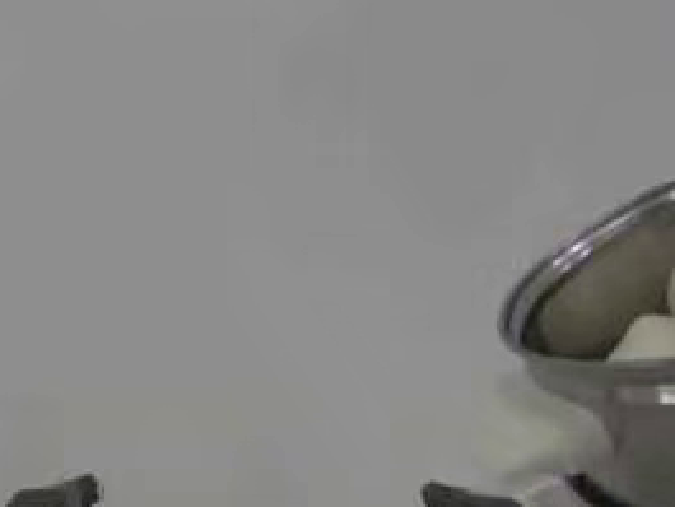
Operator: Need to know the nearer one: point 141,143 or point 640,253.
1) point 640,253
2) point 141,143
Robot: 1)
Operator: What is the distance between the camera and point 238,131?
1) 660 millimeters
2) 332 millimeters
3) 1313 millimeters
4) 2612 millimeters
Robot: 1)
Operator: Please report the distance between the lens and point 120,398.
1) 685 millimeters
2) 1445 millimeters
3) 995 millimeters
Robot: 1)
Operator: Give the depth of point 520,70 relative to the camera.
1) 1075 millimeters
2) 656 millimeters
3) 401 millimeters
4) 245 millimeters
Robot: 2)
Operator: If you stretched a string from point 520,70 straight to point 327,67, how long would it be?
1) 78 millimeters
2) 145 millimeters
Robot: 2)
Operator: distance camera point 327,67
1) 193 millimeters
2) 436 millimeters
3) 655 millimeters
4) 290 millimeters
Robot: 3)
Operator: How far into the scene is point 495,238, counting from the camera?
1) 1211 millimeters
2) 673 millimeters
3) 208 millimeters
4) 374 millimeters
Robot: 2)
